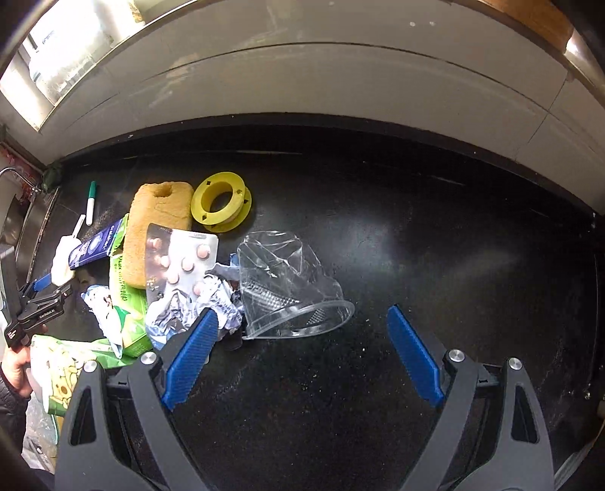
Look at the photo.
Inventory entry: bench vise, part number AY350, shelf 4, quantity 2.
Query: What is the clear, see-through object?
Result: It is a clear plastic cup.
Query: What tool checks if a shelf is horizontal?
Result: A spirit level
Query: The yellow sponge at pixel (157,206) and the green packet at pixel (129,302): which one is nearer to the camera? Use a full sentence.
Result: Out of the yellow sponge at pixel (157,206) and the green packet at pixel (129,302), closest to the camera is the green packet.
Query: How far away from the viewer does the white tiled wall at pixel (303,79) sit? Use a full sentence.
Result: The white tiled wall at pixel (303,79) is at a depth of 0.155 meters.
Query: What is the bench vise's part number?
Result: The bench vise's part number is AY350.
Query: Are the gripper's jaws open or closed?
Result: The gripper's jaws are open.
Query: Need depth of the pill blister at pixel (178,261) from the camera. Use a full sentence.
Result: From the look of it, the pill blister at pixel (178,261) is 0.161 meters from the camera.
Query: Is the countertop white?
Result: No, the countertop is black.
